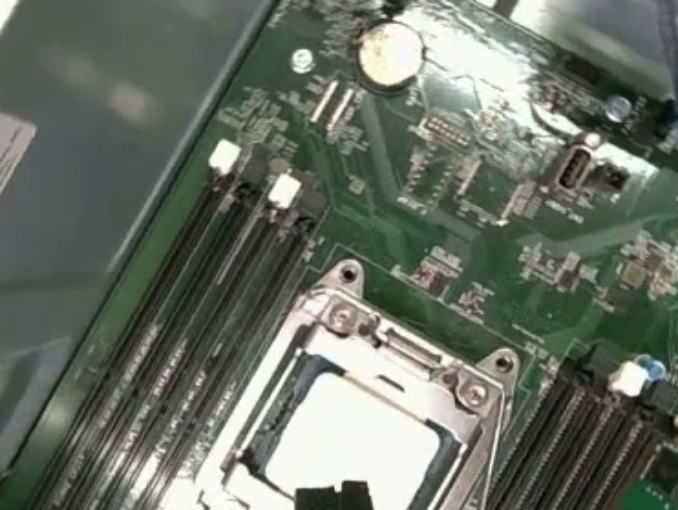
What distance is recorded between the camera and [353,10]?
231 millimetres

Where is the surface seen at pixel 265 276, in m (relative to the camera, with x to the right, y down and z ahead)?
(-0.023, 0.007, 0.227)

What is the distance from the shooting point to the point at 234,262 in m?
0.23

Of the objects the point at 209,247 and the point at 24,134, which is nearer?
the point at 24,134

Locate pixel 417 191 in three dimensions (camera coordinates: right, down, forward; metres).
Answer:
(0.024, -0.020, 0.231)

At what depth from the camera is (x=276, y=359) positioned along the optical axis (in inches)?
8.94

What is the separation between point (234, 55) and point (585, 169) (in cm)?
11.2

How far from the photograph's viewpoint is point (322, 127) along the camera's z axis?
0.23 metres

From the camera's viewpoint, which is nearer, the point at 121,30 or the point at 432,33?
the point at 121,30

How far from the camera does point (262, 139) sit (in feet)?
0.75

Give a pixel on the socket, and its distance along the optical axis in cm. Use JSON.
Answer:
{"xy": [264, 410], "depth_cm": 22.3}

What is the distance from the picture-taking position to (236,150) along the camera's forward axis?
0.21 metres

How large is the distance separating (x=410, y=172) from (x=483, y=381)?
0.223 feet

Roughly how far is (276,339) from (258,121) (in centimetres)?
6.9

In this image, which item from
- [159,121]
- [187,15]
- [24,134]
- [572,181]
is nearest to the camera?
[24,134]

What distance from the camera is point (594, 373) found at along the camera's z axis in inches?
8.53

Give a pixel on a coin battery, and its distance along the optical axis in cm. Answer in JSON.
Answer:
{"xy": [390, 55], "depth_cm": 22.5}

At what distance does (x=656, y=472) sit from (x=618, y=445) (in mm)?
13

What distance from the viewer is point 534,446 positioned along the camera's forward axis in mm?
228
